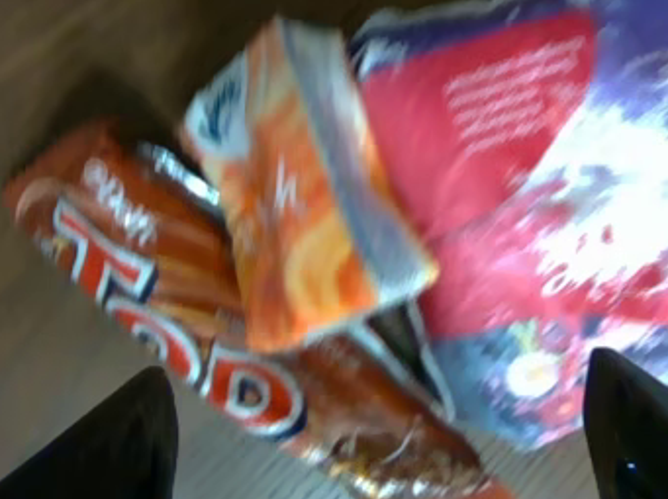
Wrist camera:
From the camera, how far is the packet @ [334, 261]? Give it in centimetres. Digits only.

15.0

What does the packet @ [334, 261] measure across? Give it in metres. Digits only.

0.045

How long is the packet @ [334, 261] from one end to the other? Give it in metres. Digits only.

0.072

